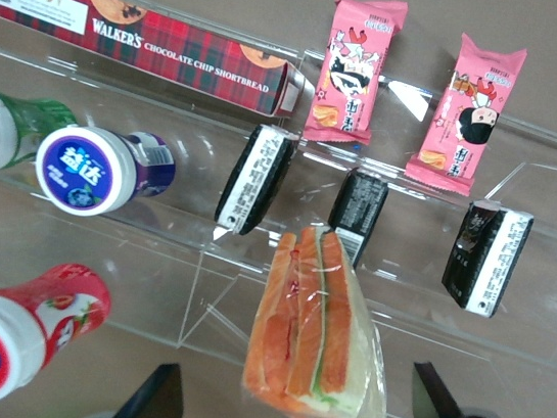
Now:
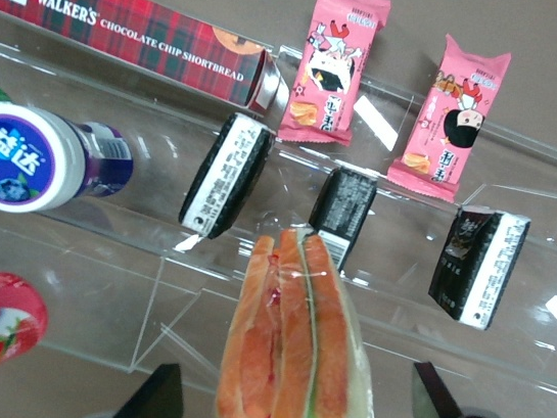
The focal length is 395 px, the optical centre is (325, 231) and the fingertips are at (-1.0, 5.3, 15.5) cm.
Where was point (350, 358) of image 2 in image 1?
[352, 341]
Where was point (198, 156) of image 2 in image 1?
[231, 160]
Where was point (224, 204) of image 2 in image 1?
[253, 205]
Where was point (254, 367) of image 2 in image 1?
[274, 347]
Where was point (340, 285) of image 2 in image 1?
[350, 278]
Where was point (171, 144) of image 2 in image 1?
[207, 144]
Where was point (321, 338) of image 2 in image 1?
[329, 325]
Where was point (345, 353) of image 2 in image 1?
[348, 337]
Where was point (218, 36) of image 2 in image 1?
[245, 52]
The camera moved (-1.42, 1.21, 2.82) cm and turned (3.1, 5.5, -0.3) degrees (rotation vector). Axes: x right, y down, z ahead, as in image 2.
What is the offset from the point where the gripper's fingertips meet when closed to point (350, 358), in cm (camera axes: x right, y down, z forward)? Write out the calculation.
In image 1: (352, 341)
Lens distortion: small
Without the rotation = (352, 341) rotated by (-3.1, -5.5, 0.3) degrees = (314, 364)
Disparity in x = 314 - 350 = -36 px
Pixels from centre = 314 - 325 = -11 px
Depth = (focal length × move right - pixels from centre × move ahead) / disparity = (395 × (-1.42) - (-11) × 2.82) / (-36) = (-560.9 - (-31.02)) / (-36) = -529.88 / (-36) = 14.7 cm
Right of the camera = (x - centre x) × depth / focal length = (350 - 325) × 14.7 / 395 = 0.9 cm
Down from the camera = (y - centre y) × depth / focal length = (358 - 231) × 14.7 / 395 = 4.7 cm
Offset = (right, down, depth) - fingertips = (0.9, 4.7, 14.7) - (-1.0, 5.3, 15.5) = (1.9, -0.6, -0.8) cm
Would the fingertips close on that exact spot? yes
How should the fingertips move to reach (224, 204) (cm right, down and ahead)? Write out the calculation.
In image 1: (253, 205)
Lens distortion: small
Without the rotation = (253, 205) rotated by (-3.1, -5.5, 0.3) degrees = (213, 226)
Disparity in y = 226 - 204 = 22 px
Pixels from centre = 226 - 231 = -5 px
Depth = (focal length × move down - pixels from centre × move ahead) / disparity = (395 × 1.21 - (-5) × 2.82) / 22 = (477.95 - (-14.1)) / 22 = 492.05 / 22 = 22.4 cm
Right of the camera = (x - centre x) × depth / focal length = (224 - 325) × 22.4 / 395 = -5.7 cm
Down from the camera = (y - centre y) × depth / focal length = (204 - 231) × 22.4 / 395 = -1.5 cm
Offset = (right, down, depth) - fingertips = (-5.7, -1.5, 22.4) - (-1.0, 5.3, 15.5) = (-4.7, -6.8, 6.9) cm
Would the fingertips close on that exact spot? no
